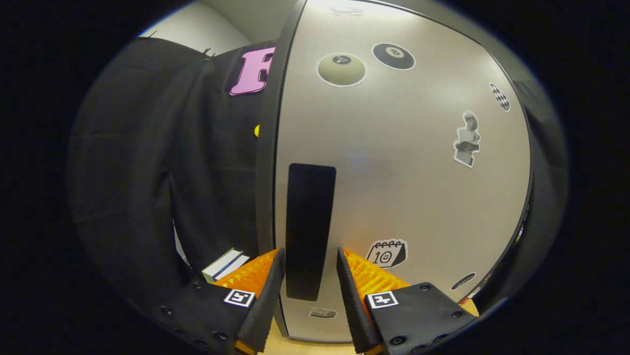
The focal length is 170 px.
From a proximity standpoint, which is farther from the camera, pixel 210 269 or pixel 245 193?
pixel 245 193

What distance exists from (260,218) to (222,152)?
1.890 ft

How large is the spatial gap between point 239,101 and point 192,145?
0.304 m

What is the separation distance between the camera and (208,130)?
0.610 meters

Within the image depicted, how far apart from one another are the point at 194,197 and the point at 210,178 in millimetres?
139

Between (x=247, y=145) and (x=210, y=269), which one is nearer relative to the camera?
(x=210, y=269)

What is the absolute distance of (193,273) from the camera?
599mm

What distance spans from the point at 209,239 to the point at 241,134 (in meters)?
0.529

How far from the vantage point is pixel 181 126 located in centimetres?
61.0

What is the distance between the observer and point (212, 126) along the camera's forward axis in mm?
609

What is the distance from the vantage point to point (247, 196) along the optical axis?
0.591m

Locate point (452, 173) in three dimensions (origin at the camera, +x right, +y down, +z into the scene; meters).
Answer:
(0.130, -0.006, 0.124)

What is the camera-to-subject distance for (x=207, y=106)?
2.016 feet

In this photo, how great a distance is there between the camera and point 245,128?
0.587 meters

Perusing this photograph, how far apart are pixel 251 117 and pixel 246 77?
249mm

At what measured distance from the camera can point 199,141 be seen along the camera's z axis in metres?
0.610

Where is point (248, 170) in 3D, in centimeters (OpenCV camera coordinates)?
(-24.1, -3.1, 58.8)

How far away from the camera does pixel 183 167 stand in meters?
0.607

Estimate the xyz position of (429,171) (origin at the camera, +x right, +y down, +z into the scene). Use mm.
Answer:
(101, -6, 127)

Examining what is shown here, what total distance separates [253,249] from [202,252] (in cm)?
29.9

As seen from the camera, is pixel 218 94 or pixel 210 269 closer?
pixel 210 269
